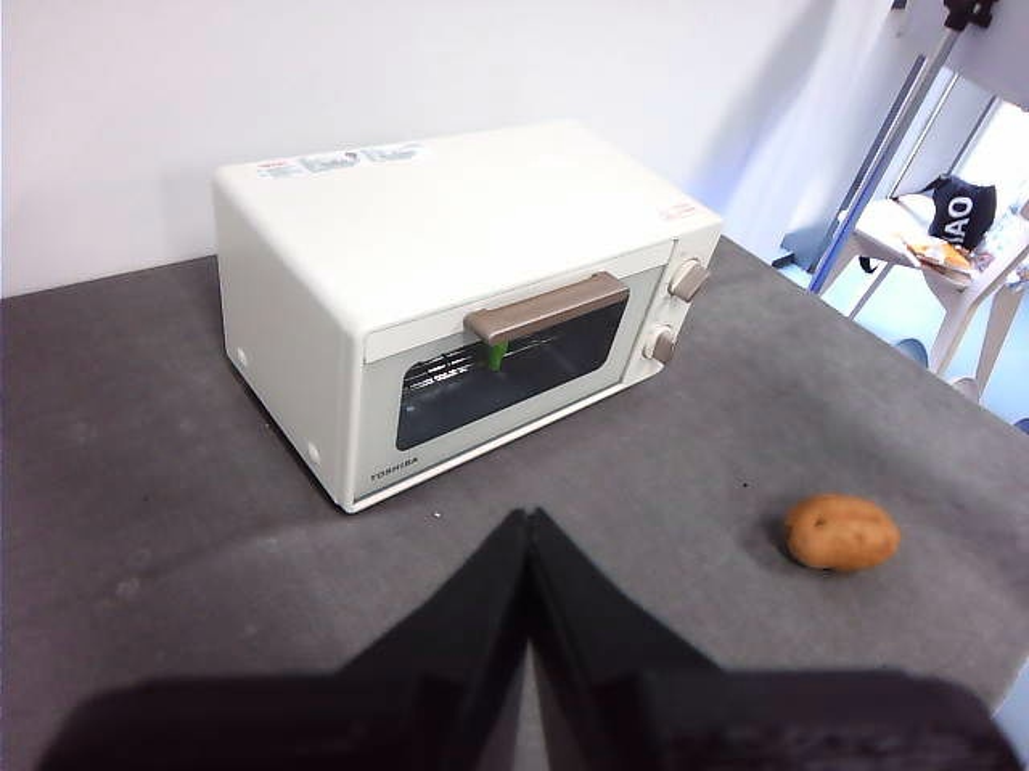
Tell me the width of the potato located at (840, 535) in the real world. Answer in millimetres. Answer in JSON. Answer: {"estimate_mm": 63}
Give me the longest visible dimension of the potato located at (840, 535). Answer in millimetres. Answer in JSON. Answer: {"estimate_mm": 91}
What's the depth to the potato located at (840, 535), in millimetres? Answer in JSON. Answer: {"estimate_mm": 595}
